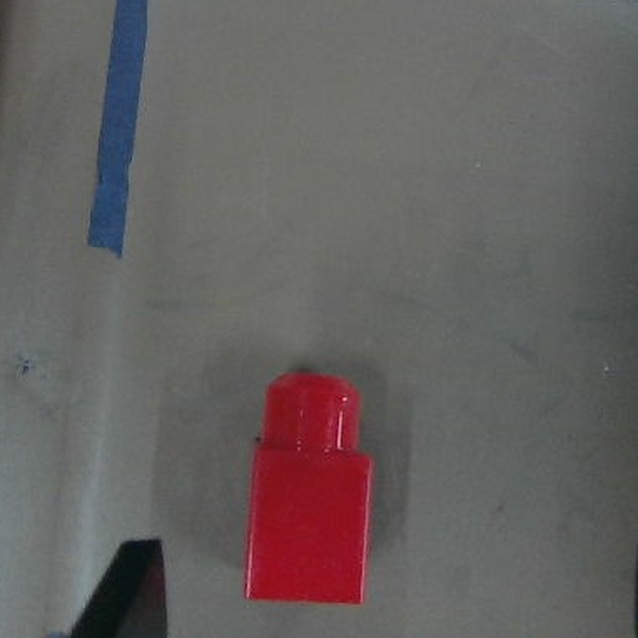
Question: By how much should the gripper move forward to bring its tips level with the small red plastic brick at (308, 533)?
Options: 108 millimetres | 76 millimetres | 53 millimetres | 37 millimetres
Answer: 37 millimetres

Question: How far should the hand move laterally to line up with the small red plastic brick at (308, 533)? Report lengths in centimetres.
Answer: 2.0 centimetres left

